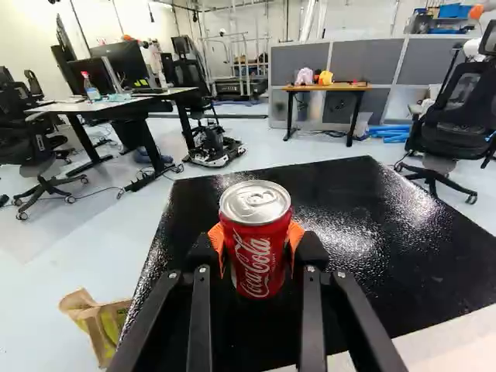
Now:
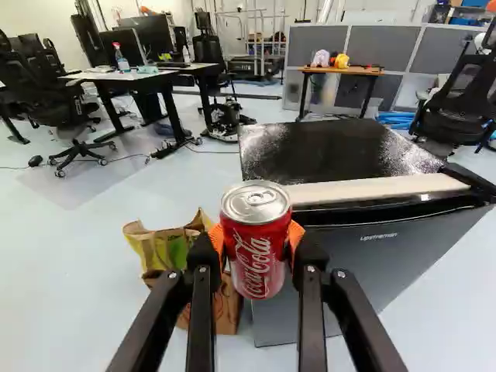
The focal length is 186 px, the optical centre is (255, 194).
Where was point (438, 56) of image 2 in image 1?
[424, 67]
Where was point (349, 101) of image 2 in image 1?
[337, 116]
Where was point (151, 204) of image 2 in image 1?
[117, 251]
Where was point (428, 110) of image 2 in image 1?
[423, 124]
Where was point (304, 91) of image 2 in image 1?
[290, 109]
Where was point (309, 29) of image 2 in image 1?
[290, 48]
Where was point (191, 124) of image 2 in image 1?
[172, 150]
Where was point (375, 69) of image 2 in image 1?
[361, 84]
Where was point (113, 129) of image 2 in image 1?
[89, 160]
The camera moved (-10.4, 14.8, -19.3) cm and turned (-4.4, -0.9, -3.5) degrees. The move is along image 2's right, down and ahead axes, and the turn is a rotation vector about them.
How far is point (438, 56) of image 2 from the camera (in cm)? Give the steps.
In image 1: (424, 67)
Lens distortion: too large to triangulate
Depth by eye ≈ 227.2 cm
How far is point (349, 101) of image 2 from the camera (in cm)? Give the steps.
In image 1: (337, 116)
Lens distortion: small
Corrected for the turn = (337, 116) rotated by (4.4, 0.9, 3.5) degrees = (349, 104)
Shift in y = 104 - 101 = 3 px, too small to triangulate
Depth by eye ≈ 287.4 cm
